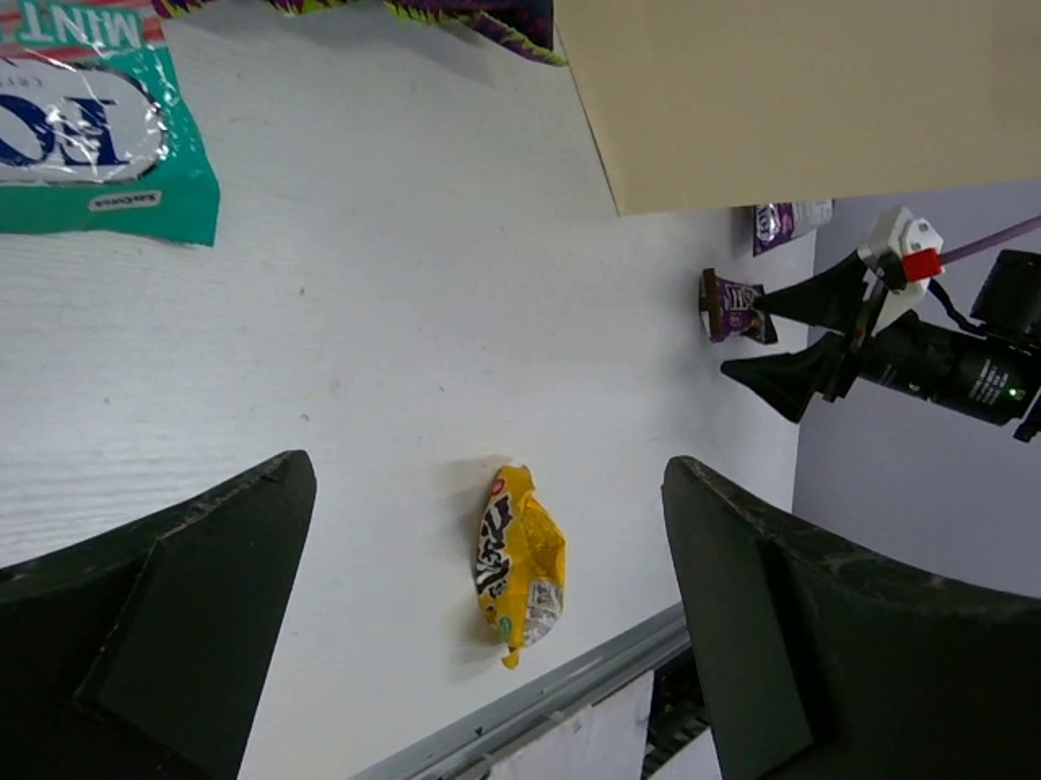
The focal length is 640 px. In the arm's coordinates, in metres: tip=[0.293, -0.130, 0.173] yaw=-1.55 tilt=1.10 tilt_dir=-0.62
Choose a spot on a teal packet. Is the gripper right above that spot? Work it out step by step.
Teal packet: pixel (103, 153)
Going straight down, the gripper lands at: (198, 416)
Gap right in the picture ≈ -0.037 m
Gap up in the picture ≈ 0.088 m
Picture right, in the arm's axes = (cos(yaw), sin(yaw)) = (cos(-1.55), sin(-1.55)) = (0.021, -1.000)
Picture up, in the arm's axes = (-sin(yaw), cos(yaw)) = (1.000, 0.021)
Move = gap right × picture right + gap up × picture up = -0.037 × (0.021, -1.000) + 0.088 × (1.000, 0.021) = (0.087, 0.039) m
New position = tip + move = (0.293, -0.130) + (0.087, 0.039) = (0.380, -0.091) m
Distance to move = √(0.087² + 0.039²) = 0.095 m
Lined up (within 0.02 m)? 0.095 ≥ 0.02, so no
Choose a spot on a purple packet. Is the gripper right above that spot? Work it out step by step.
Purple packet: pixel (727, 312)
Going straight down, the gripper lands at: (198, 416)
Gap right in the picture ≈ 0.426 m
Gap up in the picture ≈ 0.053 m
Picture right, in the arm's axes = (cos(yaw), sin(yaw)) = (cos(-1.55), sin(-1.55)) = (0.021, -1.000)
Picture up, in the arm's axes = (-sin(yaw), cos(yaw)) = (1.000, 0.021)
Move = gap right × picture right + gap up × picture up = 0.426 × (0.021, -1.000) + 0.053 × (1.000, 0.021) = (0.062, -0.425) m
New position = tip + move = (0.293, -0.130) + (0.062, -0.425) = (0.355, -0.555) m
Distance to move = √(0.062² + (-0.425)²) = 0.429 m
Lined up (within 0.02 m)? 0.429 ≥ 0.02, so no
